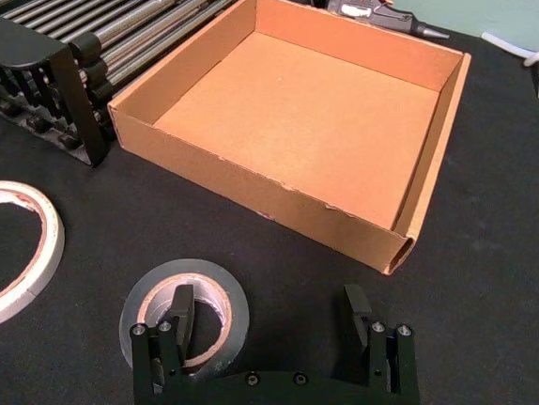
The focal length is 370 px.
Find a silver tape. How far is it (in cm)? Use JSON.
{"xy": [155, 288], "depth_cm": 18.9}
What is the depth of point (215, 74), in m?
0.33
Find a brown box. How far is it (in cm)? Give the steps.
Position in the image: (254, 190)
Edges: (145, 73), (440, 169)
Apparent size = sqrt((440 - 145)**2 + (169 - 73)**2) = 310 px
Physical size ~ 20.2 cm
Distance from the camera = focal length * physical size / apparent size = 370 * 20.2 / 310 = 24.1 cm
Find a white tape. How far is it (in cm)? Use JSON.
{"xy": [43, 237], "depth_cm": 20.5}
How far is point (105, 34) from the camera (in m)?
0.22
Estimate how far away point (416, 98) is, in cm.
32.0
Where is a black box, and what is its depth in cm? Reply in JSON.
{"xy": [67, 58], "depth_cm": 19.5}
